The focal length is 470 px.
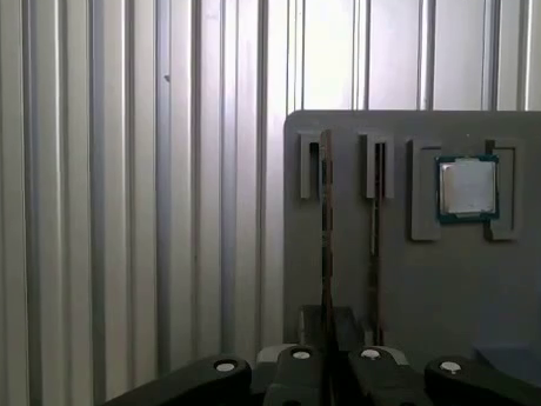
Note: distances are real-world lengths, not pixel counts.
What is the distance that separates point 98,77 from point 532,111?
0.849 ft

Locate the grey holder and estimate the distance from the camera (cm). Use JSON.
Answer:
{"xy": [468, 301], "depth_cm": 27.9}

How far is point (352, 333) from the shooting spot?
0.457 ft

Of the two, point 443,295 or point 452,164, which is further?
point 443,295

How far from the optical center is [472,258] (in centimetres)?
27.5

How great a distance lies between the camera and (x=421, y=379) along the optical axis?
110 mm

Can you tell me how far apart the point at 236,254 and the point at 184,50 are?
12.6cm

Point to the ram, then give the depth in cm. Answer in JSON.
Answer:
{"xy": [326, 231], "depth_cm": 27.6}

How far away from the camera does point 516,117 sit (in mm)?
265

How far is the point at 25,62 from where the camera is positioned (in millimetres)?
278

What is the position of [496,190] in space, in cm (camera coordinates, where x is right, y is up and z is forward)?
(13.0, 0.7, 25.9)

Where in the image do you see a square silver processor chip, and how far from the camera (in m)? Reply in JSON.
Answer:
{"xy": [467, 187], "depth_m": 0.259}

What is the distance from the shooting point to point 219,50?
27.3 centimetres

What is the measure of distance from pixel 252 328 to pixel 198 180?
97mm

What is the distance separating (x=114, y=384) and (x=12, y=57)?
208 mm

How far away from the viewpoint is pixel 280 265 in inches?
11.23

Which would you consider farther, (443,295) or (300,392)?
(443,295)

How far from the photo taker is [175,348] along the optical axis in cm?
29.4

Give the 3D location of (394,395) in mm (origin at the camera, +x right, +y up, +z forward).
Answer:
(25, -39, 95)
